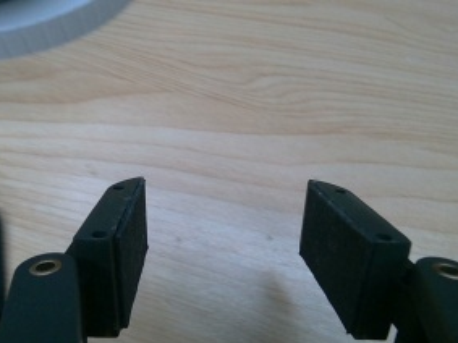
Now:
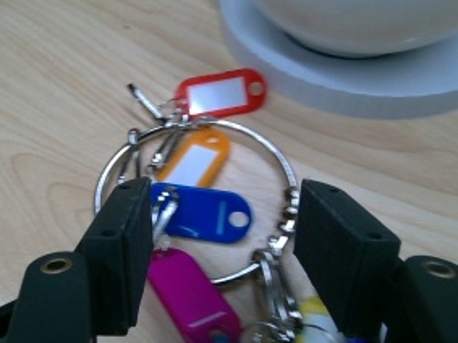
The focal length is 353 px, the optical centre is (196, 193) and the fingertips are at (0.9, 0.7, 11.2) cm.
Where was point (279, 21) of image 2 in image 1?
out of view
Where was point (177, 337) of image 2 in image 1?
out of view
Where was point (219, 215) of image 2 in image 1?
out of view
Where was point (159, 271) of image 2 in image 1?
out of view
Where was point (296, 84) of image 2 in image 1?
out of view
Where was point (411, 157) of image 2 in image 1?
[40, 82]
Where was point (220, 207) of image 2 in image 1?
out of view
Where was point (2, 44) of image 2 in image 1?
out of view
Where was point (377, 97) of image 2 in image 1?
out of view
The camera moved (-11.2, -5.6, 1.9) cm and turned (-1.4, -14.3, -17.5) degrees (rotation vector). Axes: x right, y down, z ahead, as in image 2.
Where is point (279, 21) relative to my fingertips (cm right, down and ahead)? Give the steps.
Same point in image 1: out of view, so can't triangulate
Depth ≈ 16.1 cm
Right of the camera = (x − centre x) × depth ÷ focal length = (279 − 196) × 16.1 ÷ 353 = 3.8 cm
Down from the camera = (y − centre y) × depth ÷ focal length = (21 − 193) × 16.1 ÷ 353 = -7.8 cm
Offset = (right, down, depth) − fingertips = (3.8, -7.8, 16.1) − (0.9, 0.7, 11.2) = (2.9, -8.5, 4.9) cm
Between the fingers? no
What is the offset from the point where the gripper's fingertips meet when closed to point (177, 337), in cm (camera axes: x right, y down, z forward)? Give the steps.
Same point in image 1: out of view, so can't triangulate
Depth ≈ 13.0 cm
Right of the camera = (x − centre x) × depth ÷ focal length = (177 − 196) × 13.0 ÷ 353 = -0.7 cm
Down from the camera = (y − centre y) × depth ÷ focal length = (337 − 193) × 13.0 ÷ 353 = 5.3 cm
Offset = (right, down, depth) − fingertips = (-0.7, 5.3, 13.0) − (0.9, 0.7, 11.2) = (-1.6, 4.6, 1.8) cm
Between the fingers? no
